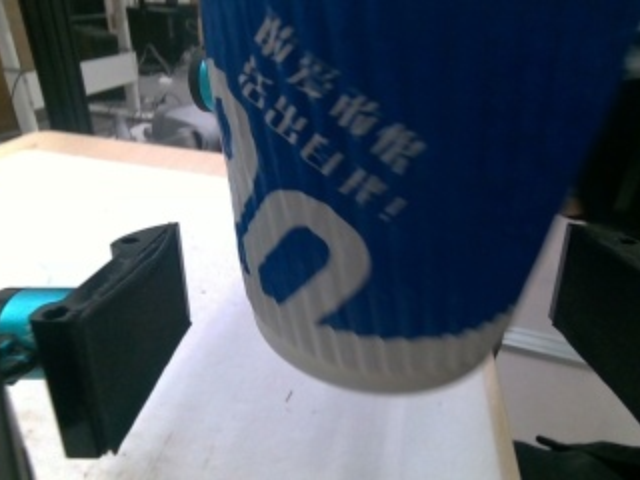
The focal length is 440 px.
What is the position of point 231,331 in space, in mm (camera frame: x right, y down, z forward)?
(-58, 59, 284)

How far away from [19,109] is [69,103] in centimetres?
91.5

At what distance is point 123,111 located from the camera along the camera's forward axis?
255.6 cm

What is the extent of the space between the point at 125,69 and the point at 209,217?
92.67 inches

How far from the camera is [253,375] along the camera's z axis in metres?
0.255

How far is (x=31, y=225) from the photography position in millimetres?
377

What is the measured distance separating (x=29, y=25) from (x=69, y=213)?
39.73 inches

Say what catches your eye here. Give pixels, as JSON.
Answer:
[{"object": "cup", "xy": [387, 201]}]

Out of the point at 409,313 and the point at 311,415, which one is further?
the point at 311,415

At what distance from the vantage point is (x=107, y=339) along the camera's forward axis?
0.231ft

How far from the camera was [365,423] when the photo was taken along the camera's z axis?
0.759ft

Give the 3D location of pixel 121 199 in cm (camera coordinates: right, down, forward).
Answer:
(-19.4, -4.0, 42.8)

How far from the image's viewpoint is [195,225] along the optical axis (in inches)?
15.59

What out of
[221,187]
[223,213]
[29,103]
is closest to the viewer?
[223,213]

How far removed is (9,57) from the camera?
1781 millimetres

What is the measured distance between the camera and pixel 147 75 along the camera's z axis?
342.8cm

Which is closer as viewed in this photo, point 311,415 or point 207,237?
point 311,415

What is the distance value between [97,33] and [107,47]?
94mm
